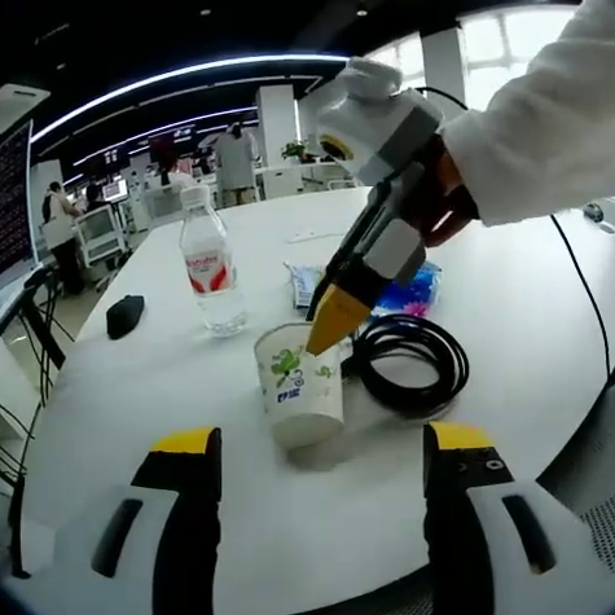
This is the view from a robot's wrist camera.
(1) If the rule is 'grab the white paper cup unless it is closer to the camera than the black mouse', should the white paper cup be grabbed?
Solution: No.
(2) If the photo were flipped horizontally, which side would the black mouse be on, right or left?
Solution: Right.
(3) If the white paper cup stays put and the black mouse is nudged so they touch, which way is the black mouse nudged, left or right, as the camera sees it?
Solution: Right.
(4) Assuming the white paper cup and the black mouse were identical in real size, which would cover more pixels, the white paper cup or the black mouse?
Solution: The white paper cup.
